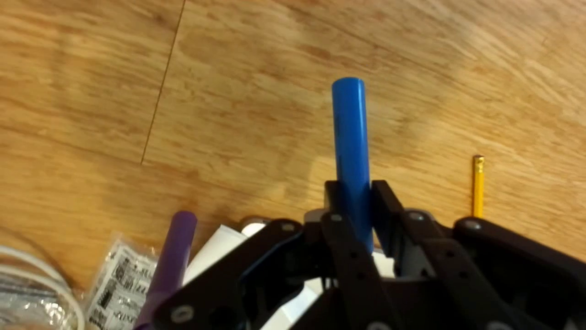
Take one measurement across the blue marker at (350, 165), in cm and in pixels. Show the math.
True size ~ 1.6 cm
Edges: (336, 166), (368, 164)
Size in pixels = sqrt((368 - 336)**2 + (166 - 164)**2) = 32 px
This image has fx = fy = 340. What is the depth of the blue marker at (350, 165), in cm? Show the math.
Depth = focal length * true size / size in pixels = 340 * 1.6 / 32 = 17.0 cm
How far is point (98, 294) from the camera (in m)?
0.26
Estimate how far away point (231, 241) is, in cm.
24.8
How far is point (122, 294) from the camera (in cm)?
25.5
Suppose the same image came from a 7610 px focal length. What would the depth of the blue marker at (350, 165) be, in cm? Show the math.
Depth = focal length * true size / size in pixels = 7610 * 1.6 / 32 = 380.5 cm
